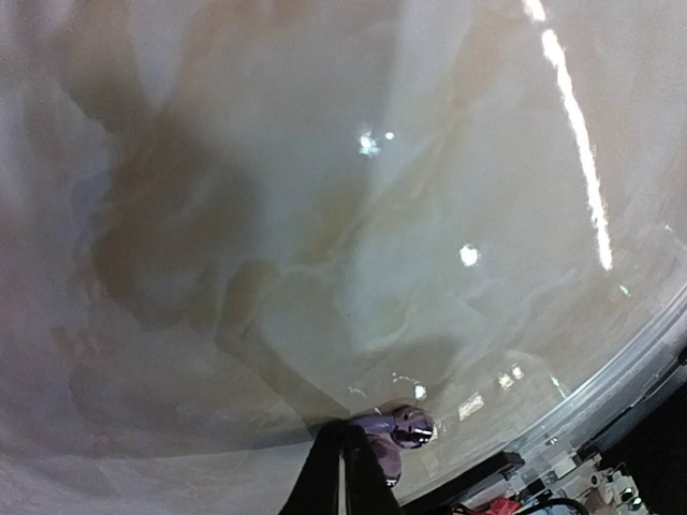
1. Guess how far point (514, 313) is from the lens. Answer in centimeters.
It's roughly 8.7 cm from the lens.
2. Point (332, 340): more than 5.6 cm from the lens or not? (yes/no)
Yes.
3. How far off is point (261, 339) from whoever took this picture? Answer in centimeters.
Roughly 6.3 cm from the viewpoint.
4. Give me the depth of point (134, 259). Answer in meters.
The camera is 0.046 m from point (134, 259).
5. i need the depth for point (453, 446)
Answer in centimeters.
Point (453, 446) sits about 14.8 cm away.
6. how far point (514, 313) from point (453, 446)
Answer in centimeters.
roughly 9.6 cm
